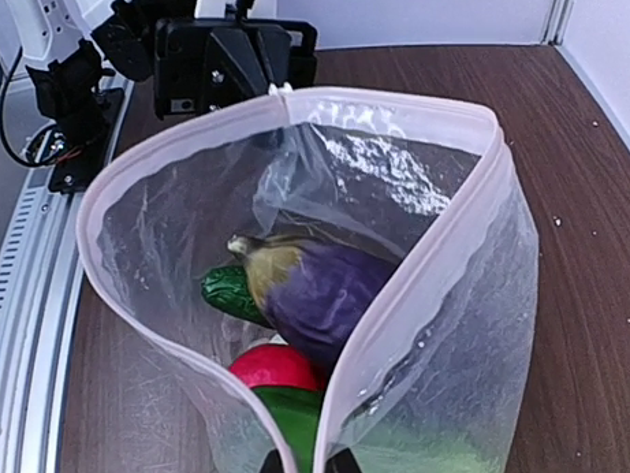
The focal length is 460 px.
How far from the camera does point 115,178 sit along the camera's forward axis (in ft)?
0.485

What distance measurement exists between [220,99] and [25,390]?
35.1 centimetres

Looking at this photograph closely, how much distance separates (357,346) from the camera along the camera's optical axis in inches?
3.62

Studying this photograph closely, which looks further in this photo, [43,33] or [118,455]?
[43,33]

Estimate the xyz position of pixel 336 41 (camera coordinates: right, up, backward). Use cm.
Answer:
(3.7, 32.1, -71.9)

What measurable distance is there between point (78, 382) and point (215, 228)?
0.294m

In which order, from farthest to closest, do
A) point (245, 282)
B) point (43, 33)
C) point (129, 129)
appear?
point (129, 129) → point (43, 33) → point (245, 282)

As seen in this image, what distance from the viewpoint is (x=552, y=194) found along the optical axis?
0.497 metres

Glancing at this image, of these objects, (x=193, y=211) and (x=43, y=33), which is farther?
(x=43, y=33)

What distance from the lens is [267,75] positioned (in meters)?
0.232

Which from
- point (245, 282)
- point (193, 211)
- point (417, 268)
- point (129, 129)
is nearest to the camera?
point (417, 268)

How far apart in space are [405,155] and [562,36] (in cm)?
74.5

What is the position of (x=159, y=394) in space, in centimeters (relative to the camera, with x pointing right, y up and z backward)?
(-13.9, -14.2, -38.4)

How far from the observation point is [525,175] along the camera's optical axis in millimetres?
515

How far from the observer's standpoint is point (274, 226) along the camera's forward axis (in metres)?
0.213

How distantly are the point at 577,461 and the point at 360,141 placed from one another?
1.148 ft

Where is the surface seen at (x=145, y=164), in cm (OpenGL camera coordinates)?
(-6.0, 2.5, -15.7)

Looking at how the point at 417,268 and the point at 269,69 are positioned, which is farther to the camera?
the point at 269,69

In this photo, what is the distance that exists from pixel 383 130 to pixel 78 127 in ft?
1.610

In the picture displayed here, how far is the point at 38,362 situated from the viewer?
1.303 feet

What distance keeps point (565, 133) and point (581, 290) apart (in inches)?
9.57

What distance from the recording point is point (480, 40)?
736 mm

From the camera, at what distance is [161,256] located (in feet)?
0.598
